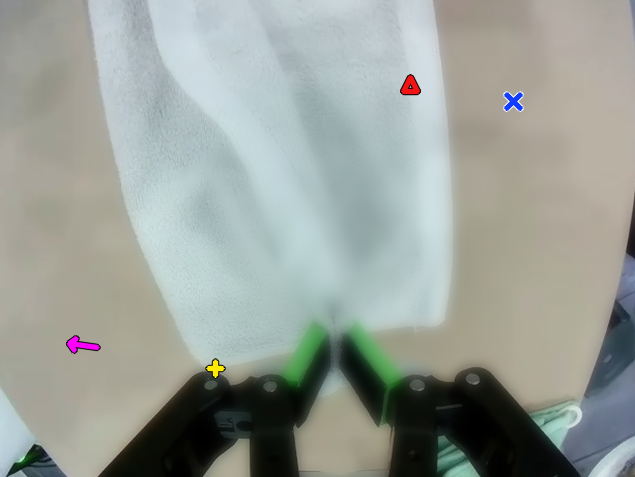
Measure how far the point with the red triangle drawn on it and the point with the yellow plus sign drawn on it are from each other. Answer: approximately 221 millimeters
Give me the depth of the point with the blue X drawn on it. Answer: approximately 185 millimeters
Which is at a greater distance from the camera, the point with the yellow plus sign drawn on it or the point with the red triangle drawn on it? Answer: the point with the yellow plus sign drawn on it
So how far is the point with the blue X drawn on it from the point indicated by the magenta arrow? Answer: approximately 353 millimeters
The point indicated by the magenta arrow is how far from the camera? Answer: approximately 243 millimeters
